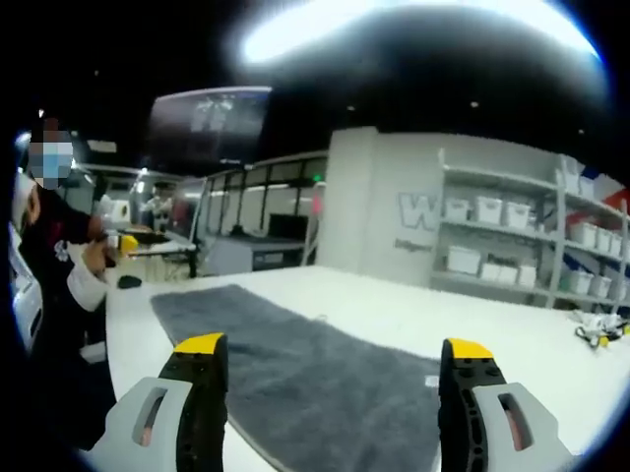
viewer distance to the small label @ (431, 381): 283 millimeters.
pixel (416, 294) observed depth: 897 millimeters.
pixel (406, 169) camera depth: 2900 millimeters.
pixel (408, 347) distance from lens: 419 millimeters.
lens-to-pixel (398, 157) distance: 2919 millimeters.
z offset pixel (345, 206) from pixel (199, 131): 2610 millimeters.
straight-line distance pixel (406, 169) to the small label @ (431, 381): 3137 millimeters.
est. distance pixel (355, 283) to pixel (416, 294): 302 millimeters.
